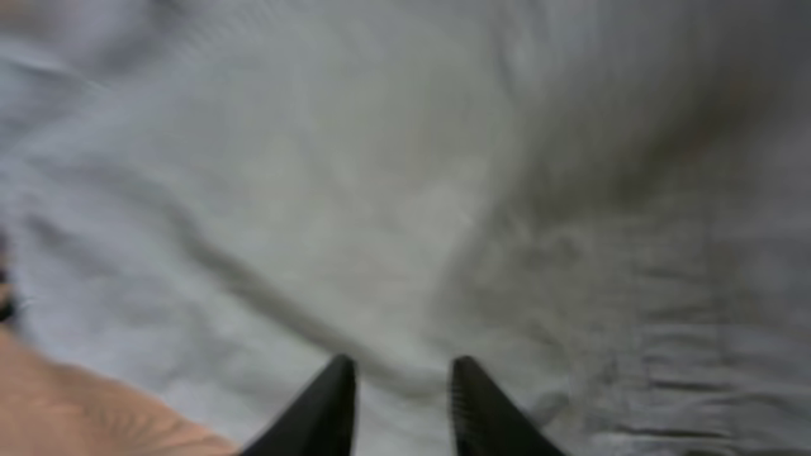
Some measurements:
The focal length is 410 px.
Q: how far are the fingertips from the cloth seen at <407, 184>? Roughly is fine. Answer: 85 millimeters
